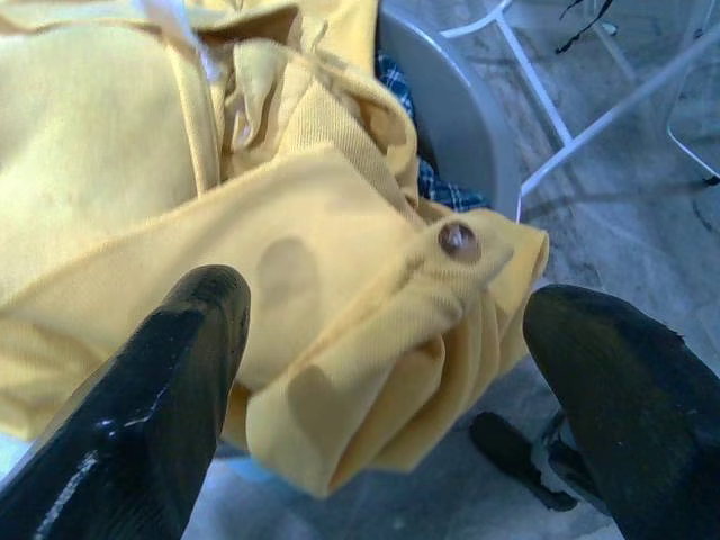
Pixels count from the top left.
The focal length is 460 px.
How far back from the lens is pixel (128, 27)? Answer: ~16.3 centimeters
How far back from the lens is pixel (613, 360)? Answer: ~7.4 centimeters
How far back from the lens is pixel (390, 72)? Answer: ~31.3 centimeters
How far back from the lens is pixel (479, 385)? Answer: ~18.1 centimeters
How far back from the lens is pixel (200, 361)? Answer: ~7.2 centimeters
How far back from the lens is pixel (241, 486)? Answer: ~72.3 centimeters
